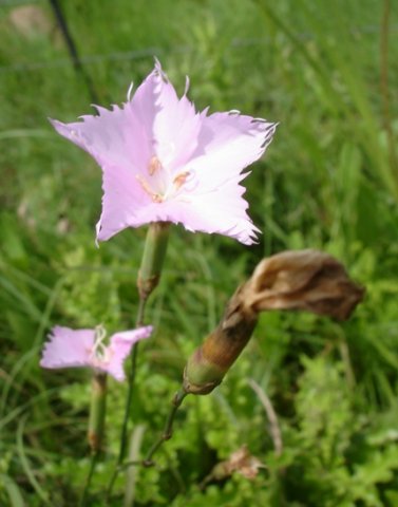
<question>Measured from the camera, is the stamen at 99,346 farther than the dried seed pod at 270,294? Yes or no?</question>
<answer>yes</answer>
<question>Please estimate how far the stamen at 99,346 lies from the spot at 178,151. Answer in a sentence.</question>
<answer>Going straight from the stamen at 99,346 to the spot at 178,151 covers 5.3 cm.</answer>
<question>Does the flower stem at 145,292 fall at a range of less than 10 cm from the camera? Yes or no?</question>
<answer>no</answer>
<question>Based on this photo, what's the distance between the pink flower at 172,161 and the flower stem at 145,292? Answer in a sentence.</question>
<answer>Taking depth into account, the pink flower at 172,161 and the flower stem at 145,292 are 2.3 cm apart.</answer>
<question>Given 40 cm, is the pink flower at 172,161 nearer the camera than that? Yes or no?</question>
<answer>yes</answer>
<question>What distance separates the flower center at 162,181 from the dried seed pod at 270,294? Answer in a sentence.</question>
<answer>In the real scene, the flower center at 162,181 and the dried seed pod at 270,294 are separated by 2.8 cm, point to point.</answer>
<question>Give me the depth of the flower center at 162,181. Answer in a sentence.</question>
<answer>The flower center at 162,181 lies at roughly 18.1 cm from the camera.</answer>
